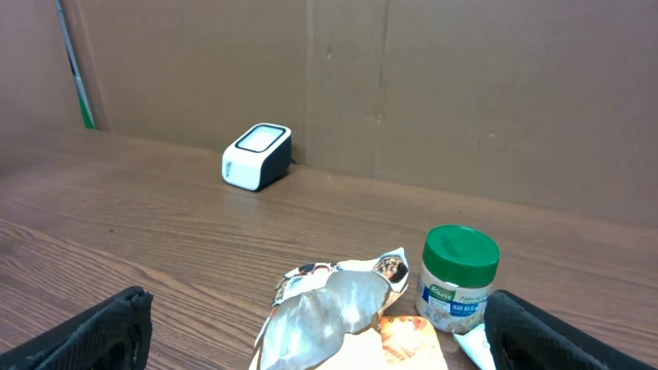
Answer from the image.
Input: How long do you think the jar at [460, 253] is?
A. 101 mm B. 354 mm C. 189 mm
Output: A.
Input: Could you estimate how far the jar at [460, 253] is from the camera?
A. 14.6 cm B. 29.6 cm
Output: B.
